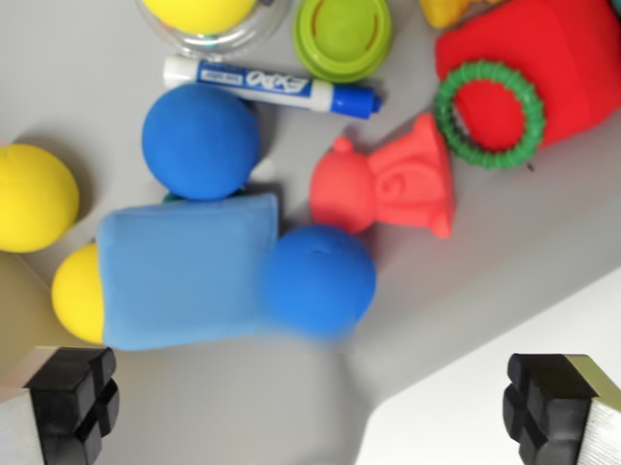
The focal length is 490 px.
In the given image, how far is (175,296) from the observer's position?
257 mm

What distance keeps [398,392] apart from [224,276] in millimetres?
116

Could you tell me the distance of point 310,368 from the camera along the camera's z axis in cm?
27.8

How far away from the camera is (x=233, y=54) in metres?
0.274

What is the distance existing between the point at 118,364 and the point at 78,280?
0.202ft

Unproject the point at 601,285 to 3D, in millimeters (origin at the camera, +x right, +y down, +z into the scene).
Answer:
(189, 34, 329)

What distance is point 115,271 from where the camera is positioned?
9.67 inches

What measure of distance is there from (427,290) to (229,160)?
0.131m

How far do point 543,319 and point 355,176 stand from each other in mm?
173

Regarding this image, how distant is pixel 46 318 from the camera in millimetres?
289

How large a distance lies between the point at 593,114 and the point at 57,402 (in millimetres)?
257

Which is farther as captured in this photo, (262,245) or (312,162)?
(312,162)

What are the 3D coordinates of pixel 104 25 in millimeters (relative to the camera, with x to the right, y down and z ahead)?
(-120, -118, 281)

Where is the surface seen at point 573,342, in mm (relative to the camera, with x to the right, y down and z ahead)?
(178, 75, 342)

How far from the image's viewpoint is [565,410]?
90 millimetres

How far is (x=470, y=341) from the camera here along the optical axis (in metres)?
0.266

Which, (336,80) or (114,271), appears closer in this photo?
(114,271)

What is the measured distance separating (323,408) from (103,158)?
0.652 feet

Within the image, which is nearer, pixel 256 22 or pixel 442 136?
pixel 256 22

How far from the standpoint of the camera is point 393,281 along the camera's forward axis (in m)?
0.293

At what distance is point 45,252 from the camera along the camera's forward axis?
307 millimetres
